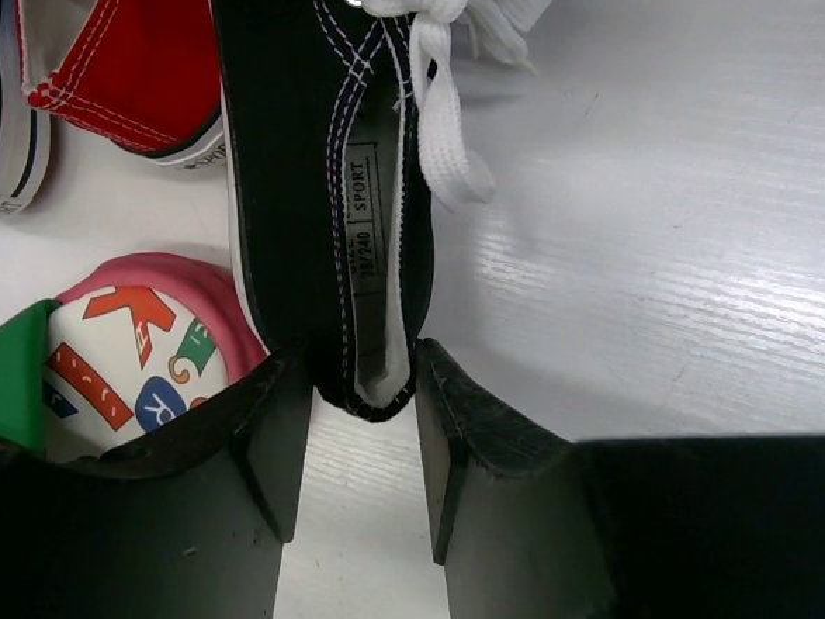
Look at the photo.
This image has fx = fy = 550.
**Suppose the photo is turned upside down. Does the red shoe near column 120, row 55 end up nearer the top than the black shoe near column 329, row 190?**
No.

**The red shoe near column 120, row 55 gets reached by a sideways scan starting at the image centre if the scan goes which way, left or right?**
Left.

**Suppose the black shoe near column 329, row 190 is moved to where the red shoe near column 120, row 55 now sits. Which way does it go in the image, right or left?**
Left.

